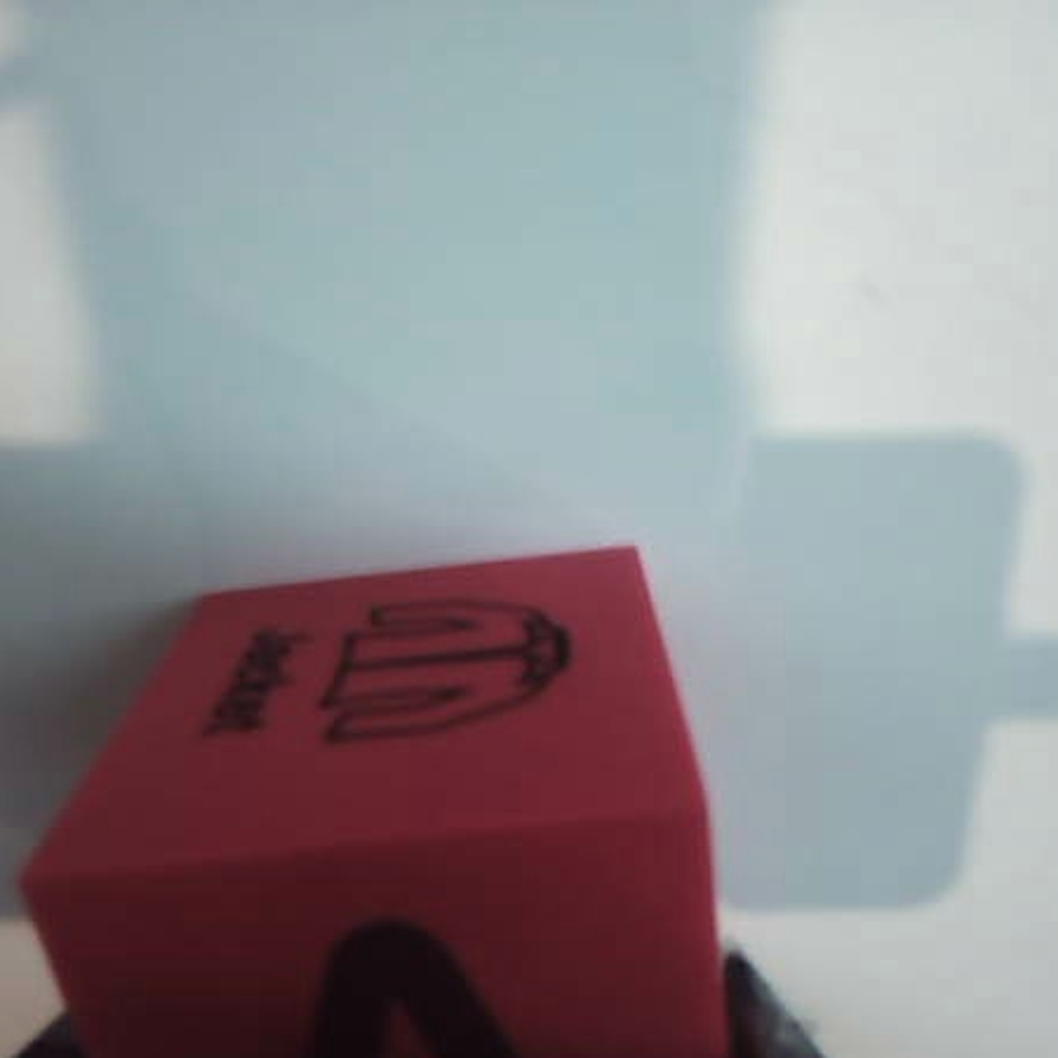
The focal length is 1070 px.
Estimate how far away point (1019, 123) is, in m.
0.109
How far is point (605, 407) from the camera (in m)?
0.119
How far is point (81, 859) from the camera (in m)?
0.078
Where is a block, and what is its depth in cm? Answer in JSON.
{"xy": [372, 871], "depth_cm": 7.9}
